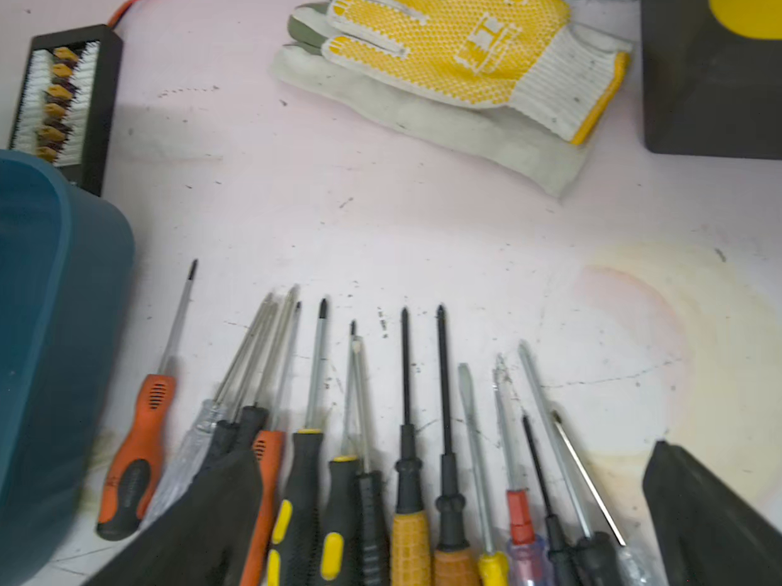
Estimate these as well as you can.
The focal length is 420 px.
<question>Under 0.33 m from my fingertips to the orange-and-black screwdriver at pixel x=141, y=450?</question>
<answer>Yep.</answer>
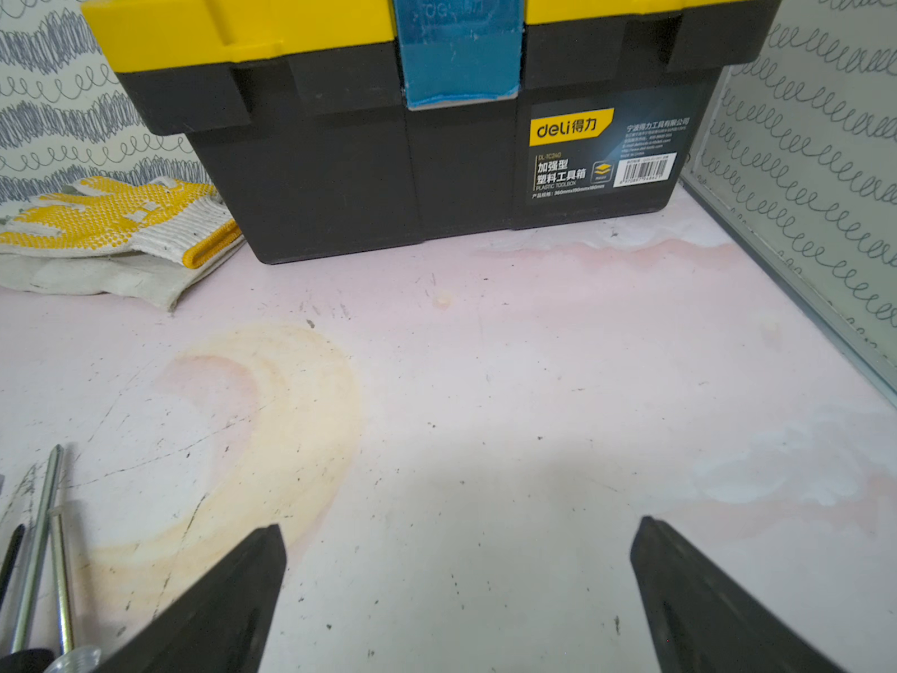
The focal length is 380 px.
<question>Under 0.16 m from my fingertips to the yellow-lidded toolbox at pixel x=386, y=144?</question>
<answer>Nope.</answer>
